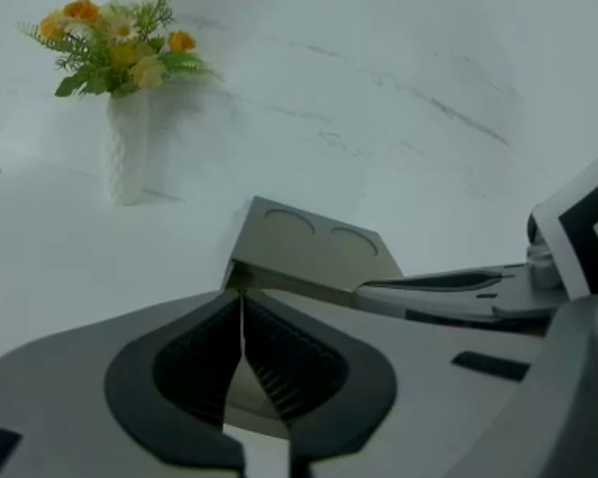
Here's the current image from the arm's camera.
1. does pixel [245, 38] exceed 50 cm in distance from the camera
Nope.
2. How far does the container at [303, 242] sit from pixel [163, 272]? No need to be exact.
18 cm.
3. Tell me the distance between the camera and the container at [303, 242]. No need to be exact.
32 cm.
